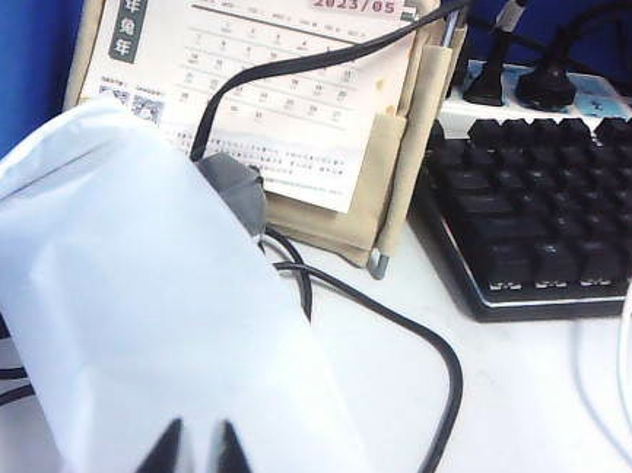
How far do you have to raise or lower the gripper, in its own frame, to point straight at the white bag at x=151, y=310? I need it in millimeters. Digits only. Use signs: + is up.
-77
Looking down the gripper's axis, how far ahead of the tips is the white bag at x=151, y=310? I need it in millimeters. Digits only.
113
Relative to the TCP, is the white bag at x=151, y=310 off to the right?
no
